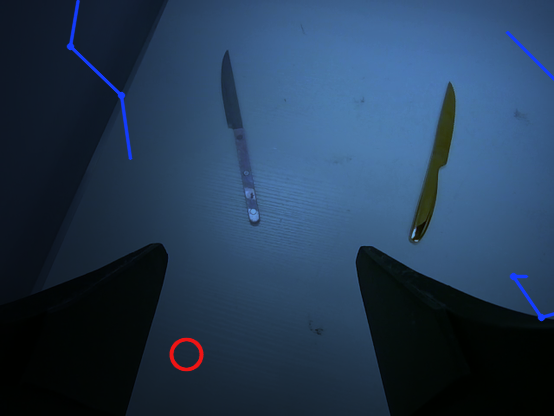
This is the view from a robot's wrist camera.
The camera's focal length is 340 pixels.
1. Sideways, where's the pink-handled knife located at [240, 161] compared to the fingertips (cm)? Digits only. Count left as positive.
+3.3
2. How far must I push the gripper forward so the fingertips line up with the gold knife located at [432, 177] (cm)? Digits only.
19.1
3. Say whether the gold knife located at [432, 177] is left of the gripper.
no
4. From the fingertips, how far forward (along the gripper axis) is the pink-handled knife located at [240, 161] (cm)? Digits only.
21.0
